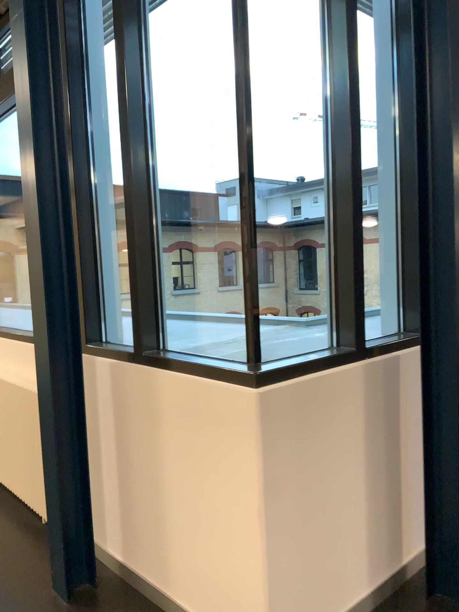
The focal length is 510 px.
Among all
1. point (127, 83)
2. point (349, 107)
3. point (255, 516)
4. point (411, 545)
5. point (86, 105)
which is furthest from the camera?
point (86, 105)

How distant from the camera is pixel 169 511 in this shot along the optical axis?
215 centimetres

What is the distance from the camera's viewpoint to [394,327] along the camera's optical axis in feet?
8.36

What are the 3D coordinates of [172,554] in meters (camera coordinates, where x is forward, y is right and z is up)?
(2.16, -0.24, -1.08)

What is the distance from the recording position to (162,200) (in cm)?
237

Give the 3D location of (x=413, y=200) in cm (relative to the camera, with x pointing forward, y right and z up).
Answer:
(218, 79, 42)

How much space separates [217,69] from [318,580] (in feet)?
13.1

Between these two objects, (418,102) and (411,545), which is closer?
(418,102)

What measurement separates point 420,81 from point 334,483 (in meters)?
1.66

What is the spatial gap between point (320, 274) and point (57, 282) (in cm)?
118

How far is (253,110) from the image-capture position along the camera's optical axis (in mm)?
3912

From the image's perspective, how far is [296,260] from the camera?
7.21 ft

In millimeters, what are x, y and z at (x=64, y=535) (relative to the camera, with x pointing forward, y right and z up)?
(2357, -757, -1090)

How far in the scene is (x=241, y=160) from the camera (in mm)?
1813

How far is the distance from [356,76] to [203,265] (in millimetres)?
1018

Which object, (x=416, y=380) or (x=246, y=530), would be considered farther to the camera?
(x=416, y=380)

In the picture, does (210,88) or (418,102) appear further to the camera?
(210,88)

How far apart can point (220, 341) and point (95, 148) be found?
1257 millimetres

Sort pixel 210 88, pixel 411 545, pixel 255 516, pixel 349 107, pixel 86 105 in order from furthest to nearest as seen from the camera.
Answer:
pixel 210 88 > pixel 86 105 > pixel 411 545 > pixel 349 107 > pixel 255 516

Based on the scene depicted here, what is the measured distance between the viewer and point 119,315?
8.82 feet

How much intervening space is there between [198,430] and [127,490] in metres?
0.71

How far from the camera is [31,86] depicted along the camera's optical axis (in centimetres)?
227

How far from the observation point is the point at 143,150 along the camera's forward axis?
219 cm
